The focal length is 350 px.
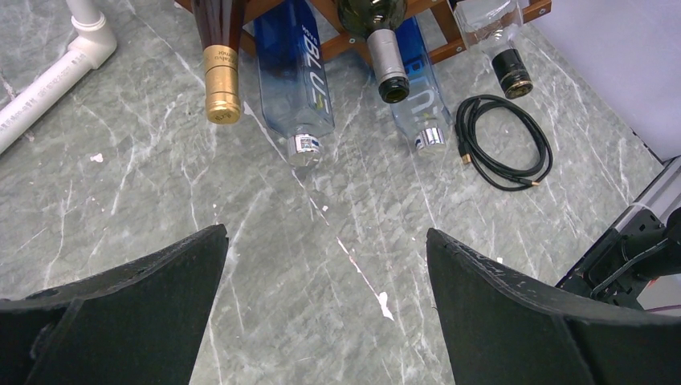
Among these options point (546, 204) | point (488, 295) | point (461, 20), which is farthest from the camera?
point (546, 204)

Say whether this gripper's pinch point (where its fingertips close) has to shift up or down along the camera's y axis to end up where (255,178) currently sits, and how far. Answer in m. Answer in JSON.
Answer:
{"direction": "up", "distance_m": 0.037}

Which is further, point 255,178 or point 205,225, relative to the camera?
point 255,178

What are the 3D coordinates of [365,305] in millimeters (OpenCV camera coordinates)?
(30, 126, 394)

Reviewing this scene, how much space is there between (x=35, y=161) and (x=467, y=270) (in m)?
0.447

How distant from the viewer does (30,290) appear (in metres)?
0.320

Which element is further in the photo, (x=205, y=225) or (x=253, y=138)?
(x=253, y=138)

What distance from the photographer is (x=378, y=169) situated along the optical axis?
0.465m

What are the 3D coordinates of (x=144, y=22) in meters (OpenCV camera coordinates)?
(-0.261, -0.231, 0.459)

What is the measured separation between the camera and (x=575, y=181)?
0.551 meters

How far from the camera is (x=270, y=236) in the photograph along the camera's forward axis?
39.6 cm

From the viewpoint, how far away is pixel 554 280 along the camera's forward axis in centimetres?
47.0

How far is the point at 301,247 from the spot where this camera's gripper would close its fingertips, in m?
0.257

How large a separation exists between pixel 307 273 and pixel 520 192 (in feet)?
1.119

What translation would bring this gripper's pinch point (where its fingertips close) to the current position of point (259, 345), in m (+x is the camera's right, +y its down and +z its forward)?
(-0.075, 0.136, 0.202)

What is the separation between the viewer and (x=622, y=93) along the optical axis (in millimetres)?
662

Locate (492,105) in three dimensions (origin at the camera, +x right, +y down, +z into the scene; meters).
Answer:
(0.247, -0.144, 0.556)

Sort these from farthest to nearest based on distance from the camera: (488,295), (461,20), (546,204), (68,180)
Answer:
(546,204) > (461,20) > (68,180) > (488,295)

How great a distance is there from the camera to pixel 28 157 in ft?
1.185

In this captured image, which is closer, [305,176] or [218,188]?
[218,188]

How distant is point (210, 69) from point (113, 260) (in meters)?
0.216

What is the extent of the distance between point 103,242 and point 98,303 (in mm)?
338

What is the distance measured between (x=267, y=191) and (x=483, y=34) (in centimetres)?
30.8

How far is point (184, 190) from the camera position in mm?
390

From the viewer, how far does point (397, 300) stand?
40.5cm

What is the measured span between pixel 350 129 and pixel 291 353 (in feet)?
0.946

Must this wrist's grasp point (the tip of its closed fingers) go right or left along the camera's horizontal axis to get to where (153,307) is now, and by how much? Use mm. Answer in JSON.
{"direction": "left", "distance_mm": 44}
